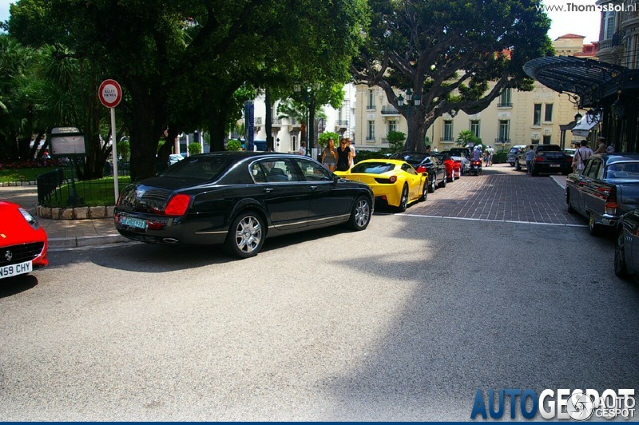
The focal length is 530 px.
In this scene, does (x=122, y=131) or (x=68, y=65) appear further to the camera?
(x=122, y=131)

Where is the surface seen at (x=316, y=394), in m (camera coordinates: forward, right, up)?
(3.65, -0.02, -1.26)

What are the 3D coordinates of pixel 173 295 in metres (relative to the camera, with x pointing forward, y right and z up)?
(5.95, -1.64, -0.94)

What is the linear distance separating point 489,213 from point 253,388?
10.4m

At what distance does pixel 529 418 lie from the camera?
11.3ft

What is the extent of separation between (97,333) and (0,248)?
188 centimetres

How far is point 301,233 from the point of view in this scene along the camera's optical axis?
10156 millimetres

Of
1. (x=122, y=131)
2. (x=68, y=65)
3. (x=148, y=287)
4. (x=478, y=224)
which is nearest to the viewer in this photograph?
(x=148, y=287)

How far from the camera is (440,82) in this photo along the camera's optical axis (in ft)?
102

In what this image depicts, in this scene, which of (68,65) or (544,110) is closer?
(68,65)

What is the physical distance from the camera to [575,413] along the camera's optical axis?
3.49 metres

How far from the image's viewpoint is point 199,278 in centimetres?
673

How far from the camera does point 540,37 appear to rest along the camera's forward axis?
92.0ft

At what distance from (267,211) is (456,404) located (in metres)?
5.18

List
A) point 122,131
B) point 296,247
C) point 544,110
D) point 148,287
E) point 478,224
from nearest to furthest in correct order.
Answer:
1. point 148,287
2. point 296,247
3. point 478,224
4. point 122,131
5. point 544,110

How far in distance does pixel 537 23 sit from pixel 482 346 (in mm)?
27124

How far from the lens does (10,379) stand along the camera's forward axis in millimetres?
3879

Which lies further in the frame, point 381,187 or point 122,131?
point 122,131

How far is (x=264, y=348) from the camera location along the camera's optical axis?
446cm

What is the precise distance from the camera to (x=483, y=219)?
12016 mm

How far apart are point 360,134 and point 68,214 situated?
60203mm

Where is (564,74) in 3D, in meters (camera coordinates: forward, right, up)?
(22.22, 10.30, 5.78)

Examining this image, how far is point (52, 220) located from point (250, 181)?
5.36m
